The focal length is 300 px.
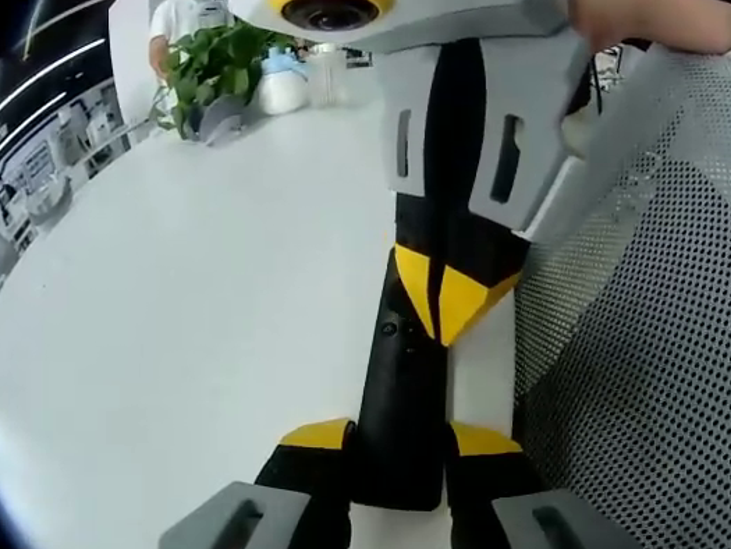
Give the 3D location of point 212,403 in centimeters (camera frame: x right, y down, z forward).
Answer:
(-9.2, 7.4, 14.4)

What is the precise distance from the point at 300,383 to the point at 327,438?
0.064 metres

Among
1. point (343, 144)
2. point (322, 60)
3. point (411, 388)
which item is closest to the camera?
point (411, 388)

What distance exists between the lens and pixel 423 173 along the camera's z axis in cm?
10.7

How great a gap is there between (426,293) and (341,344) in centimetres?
6.4

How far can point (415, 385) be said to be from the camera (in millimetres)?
135

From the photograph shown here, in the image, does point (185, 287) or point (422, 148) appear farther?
point (185, 287)

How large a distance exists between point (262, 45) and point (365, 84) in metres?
0.309

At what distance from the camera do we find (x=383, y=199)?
0.260m

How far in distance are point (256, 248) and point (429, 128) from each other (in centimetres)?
17.7

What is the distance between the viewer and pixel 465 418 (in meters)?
0.127

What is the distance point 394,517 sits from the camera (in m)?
0.099

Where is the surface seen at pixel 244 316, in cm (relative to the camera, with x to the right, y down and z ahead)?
(-8.2, 2.8, 18.5)

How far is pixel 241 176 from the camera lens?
334 mm

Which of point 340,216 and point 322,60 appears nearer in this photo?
point 340,216

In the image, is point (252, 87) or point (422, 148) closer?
point (422, 148)

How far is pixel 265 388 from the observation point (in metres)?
0.150

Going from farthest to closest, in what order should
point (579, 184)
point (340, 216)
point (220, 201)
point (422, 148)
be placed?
point (220, 201) > point (340, 216) > point (422, 148) > point (579, 184)

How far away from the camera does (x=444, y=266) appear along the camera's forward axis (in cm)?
12.2

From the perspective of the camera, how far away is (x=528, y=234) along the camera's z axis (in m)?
0.080

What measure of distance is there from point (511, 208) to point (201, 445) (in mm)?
186

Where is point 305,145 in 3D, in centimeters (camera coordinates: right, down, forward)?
(-8.7, -17.8, 37.7)

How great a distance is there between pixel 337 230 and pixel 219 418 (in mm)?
164
